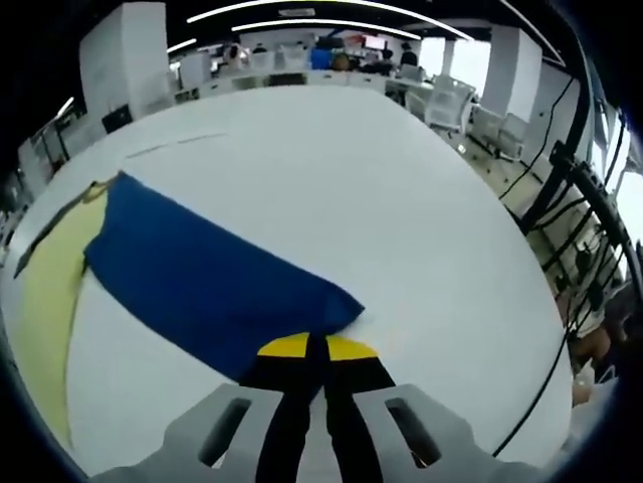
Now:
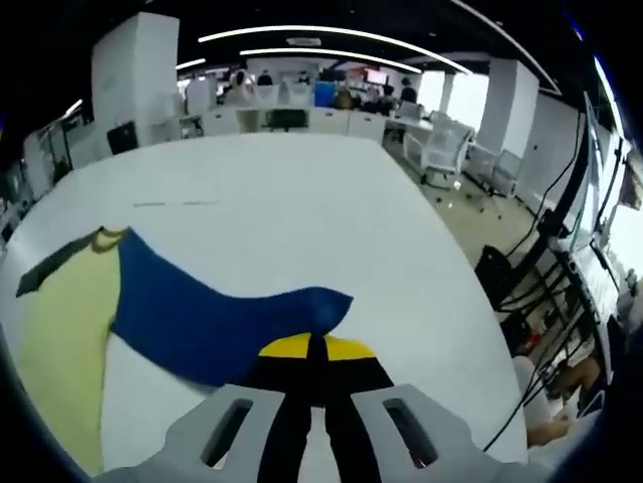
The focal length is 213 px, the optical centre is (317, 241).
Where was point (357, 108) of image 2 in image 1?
[355, 69]
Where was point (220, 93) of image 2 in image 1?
[214, 68]
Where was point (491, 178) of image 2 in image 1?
[497, 140]
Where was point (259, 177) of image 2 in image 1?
[253, 115]
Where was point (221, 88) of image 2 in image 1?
[215, 63]
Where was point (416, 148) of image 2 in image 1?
[419, 107]
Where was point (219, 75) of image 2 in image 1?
[212, 52]
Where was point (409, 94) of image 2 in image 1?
[409, 57]
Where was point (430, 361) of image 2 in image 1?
[461, 270]
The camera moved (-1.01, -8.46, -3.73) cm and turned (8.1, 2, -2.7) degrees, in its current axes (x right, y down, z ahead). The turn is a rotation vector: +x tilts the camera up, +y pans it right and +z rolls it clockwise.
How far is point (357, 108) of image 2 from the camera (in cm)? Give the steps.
Same point in image 1: (355, 69)
Lens distortion: too large to triangulate
Depth ≈ 193.7 cm
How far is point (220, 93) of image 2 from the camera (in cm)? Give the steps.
Same point in image 1: (214, 68)
Lens distortion: too large to triangulate
Depth ≈ 402.5 cm
